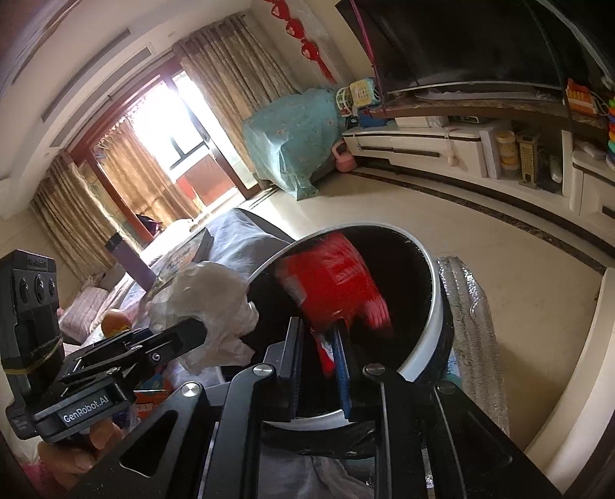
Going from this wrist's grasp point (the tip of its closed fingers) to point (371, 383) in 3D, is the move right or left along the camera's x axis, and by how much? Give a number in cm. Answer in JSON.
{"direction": "right", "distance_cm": 1.9}

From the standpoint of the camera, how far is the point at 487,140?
56.6 centimetres

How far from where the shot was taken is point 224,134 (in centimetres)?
200.9

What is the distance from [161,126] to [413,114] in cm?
311.9

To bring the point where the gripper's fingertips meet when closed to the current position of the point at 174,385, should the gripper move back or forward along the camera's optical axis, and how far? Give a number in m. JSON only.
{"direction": "forward", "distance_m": 0.066}

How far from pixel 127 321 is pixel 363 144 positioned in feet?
4.74

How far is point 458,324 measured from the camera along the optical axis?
347 mm

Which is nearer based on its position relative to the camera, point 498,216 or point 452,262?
point 452,262

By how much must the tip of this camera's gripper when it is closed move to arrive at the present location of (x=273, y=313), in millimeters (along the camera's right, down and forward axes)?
(-40, 13, 103)

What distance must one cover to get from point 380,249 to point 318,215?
3.851 ft

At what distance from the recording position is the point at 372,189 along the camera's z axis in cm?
125.7

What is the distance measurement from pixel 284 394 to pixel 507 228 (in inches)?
34.82

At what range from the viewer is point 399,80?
877 millimetres

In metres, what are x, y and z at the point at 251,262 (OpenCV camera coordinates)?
(-0.083, -0.001, 0.321)

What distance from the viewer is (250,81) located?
1768mm

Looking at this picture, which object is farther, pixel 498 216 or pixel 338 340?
pixel 498 216

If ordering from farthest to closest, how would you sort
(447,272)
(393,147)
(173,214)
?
1. (173,214)
2. (393,147)
3. (447,272)

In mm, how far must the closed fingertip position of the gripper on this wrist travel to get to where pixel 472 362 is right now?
327

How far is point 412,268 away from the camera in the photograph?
17.2 cm

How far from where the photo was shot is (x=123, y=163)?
2.21 m

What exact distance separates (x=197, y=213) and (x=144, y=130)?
1482 mm

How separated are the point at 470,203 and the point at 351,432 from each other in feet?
3.21

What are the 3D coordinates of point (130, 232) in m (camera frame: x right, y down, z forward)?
(-1.998, -0.343, 2.040)

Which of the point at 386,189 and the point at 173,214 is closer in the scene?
the point at 386,189

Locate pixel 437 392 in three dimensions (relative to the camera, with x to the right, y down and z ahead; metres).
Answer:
(0.042, 0.043, 0.063)

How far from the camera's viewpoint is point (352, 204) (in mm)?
1248

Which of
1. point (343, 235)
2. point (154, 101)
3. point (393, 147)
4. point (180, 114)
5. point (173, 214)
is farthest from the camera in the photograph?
point (173, 214)
